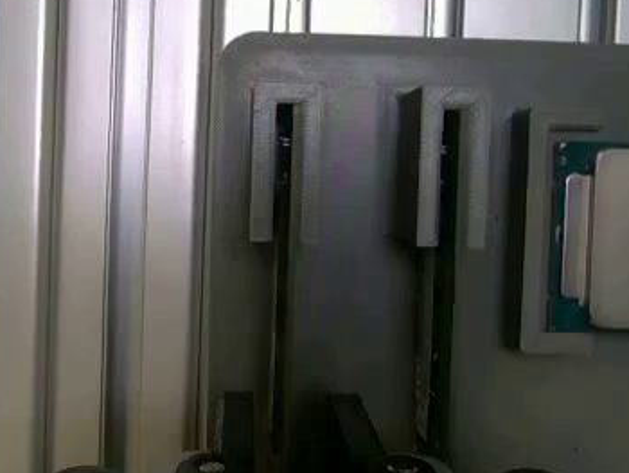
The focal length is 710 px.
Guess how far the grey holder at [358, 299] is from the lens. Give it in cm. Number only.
17.8

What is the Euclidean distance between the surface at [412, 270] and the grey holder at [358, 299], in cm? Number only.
1.5

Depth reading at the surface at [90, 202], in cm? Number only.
17.8

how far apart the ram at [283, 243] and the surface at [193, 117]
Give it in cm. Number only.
4.1

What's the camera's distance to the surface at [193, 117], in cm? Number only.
17.8

